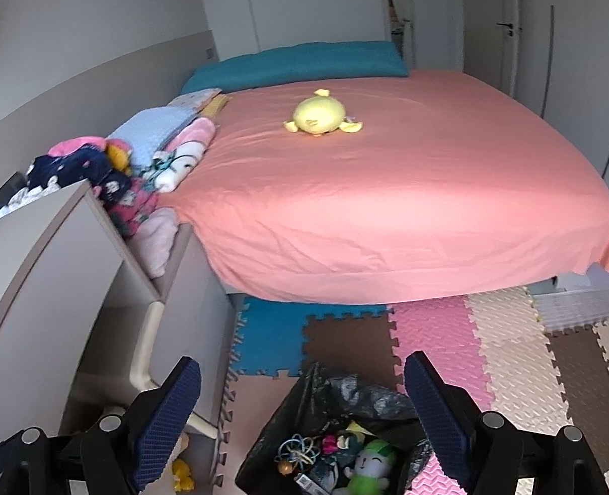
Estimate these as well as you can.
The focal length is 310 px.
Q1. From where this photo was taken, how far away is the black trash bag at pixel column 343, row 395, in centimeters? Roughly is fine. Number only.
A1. 63

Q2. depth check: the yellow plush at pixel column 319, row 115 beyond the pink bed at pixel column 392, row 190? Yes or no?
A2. yes

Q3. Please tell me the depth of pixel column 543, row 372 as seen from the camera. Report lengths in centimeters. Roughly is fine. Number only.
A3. 73

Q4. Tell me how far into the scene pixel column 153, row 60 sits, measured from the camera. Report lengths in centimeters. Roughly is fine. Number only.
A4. 136

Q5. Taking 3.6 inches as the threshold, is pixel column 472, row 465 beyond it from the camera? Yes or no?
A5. no

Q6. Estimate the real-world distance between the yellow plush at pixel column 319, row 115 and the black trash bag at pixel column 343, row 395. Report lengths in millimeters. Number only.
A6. 852

